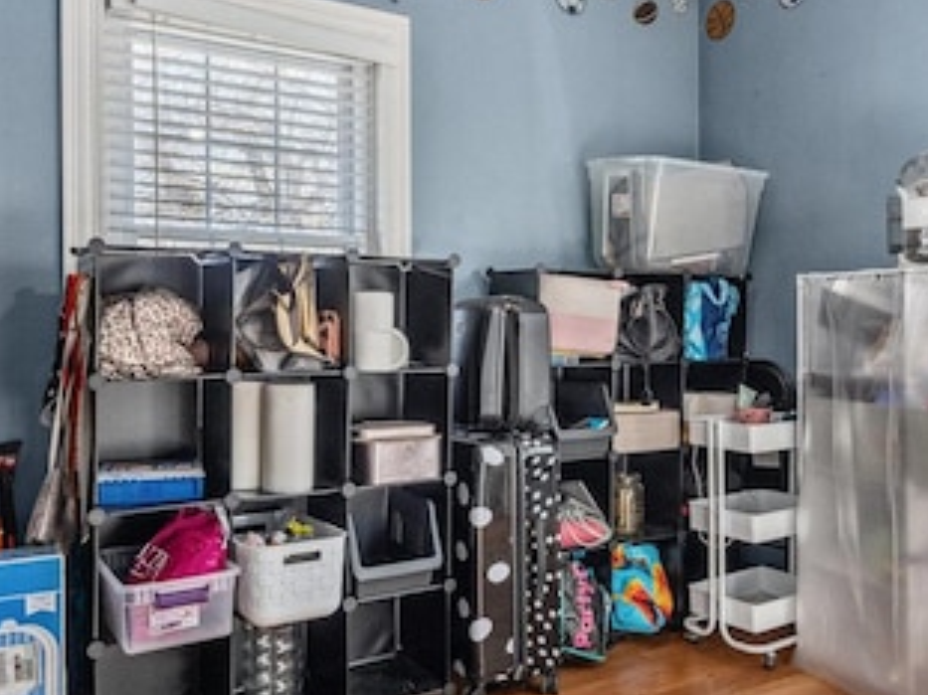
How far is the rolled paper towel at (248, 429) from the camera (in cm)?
257.6
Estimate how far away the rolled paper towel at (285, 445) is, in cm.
258.2
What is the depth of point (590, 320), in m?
3.24
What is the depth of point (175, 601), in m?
2.37
